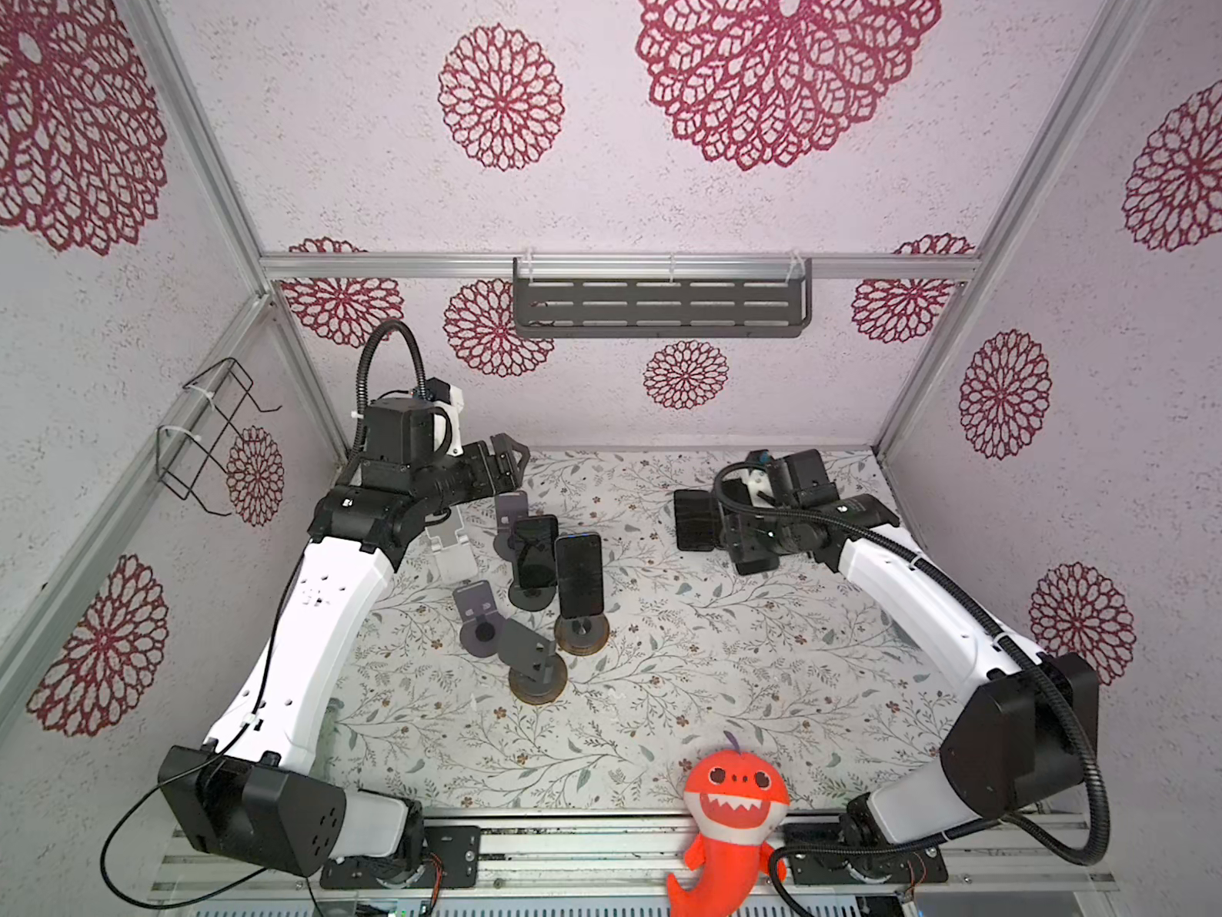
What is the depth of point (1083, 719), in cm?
44.3
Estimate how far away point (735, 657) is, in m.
0.943
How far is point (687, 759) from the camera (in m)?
0.838
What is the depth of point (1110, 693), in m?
0.752
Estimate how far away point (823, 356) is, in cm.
111.7
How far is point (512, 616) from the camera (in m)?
0.990
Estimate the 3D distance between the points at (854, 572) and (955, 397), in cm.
68.1
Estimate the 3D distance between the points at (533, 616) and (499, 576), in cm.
10.7
